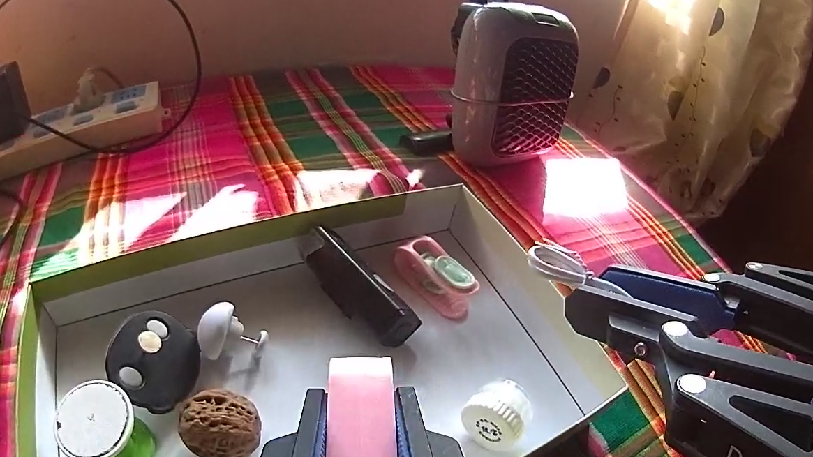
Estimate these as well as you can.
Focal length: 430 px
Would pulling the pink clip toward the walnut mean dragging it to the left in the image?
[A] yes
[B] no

A

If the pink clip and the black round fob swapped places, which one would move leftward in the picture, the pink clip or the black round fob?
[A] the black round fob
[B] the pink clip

B

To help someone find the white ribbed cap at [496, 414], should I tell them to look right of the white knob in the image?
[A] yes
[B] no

A

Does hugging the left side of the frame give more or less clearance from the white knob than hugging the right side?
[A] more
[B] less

B

